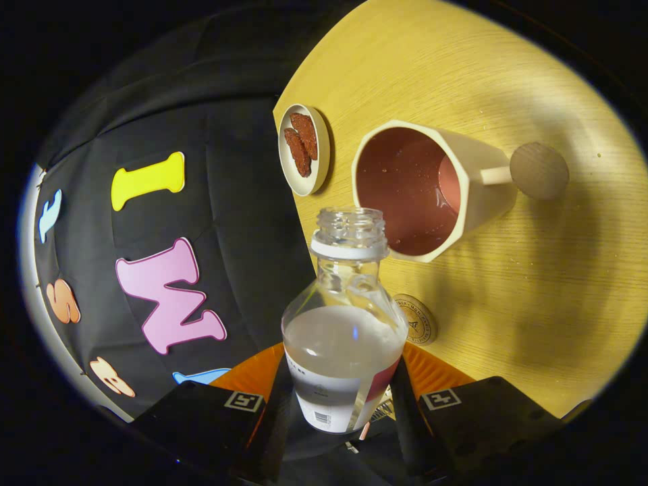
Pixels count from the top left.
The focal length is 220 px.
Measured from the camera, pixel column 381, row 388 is 83 mm away.
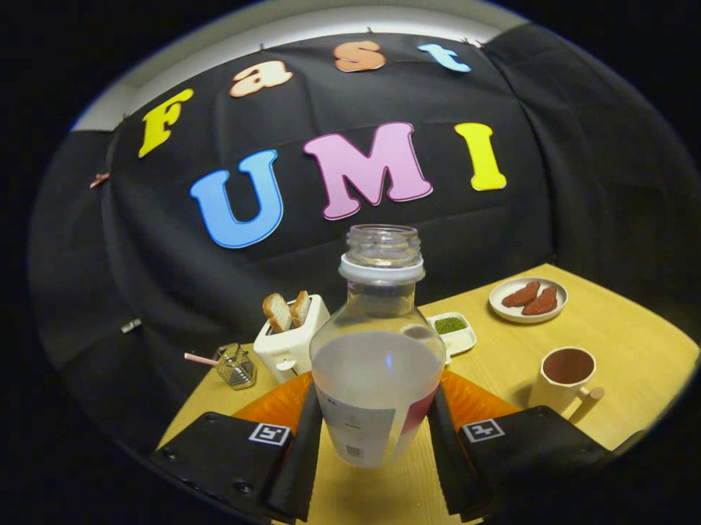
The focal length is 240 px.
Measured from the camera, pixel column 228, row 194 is 664 mm away.
